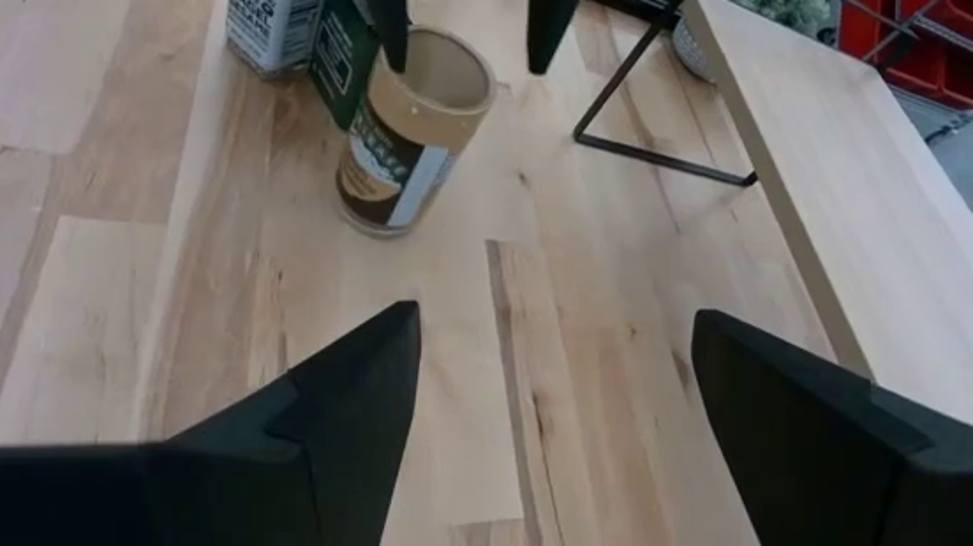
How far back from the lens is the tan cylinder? About 25.6 cm
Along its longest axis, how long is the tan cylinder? About 11.7 cm
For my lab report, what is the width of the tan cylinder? About 5.3 cm
